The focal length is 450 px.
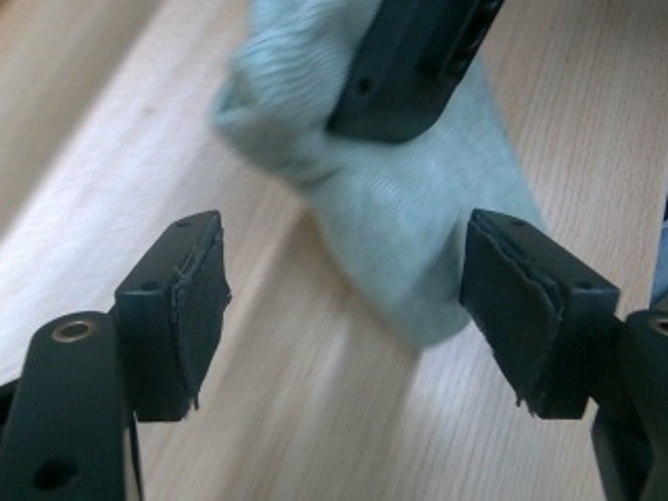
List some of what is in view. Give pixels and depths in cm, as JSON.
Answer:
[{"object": "sock", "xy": [393, 224], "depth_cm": 9.9}]

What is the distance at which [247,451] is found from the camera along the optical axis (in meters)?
0.110

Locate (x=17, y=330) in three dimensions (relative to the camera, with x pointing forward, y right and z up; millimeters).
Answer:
(111, -81, -20)

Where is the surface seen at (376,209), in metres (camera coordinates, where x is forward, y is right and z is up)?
(0.098, 0.009, 0.009)

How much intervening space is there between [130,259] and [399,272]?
0.072m

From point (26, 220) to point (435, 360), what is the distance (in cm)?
11.8

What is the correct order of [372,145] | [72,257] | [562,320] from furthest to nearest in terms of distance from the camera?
[72,257], [372,145], [562,320]

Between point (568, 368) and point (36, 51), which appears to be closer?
point (568, 368)

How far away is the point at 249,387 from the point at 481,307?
2.38 inches

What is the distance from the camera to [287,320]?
0.397ft

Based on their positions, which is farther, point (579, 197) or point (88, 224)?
point (579, 197)

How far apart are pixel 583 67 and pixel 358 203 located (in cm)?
11.6

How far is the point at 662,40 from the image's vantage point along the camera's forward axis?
16.9cm

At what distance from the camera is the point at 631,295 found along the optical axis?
13.6 centimetres

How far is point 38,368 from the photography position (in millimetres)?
60

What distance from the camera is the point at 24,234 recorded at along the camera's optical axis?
118 millimetres

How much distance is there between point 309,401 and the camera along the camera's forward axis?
0.378 ft

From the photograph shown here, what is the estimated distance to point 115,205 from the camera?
0.408ft
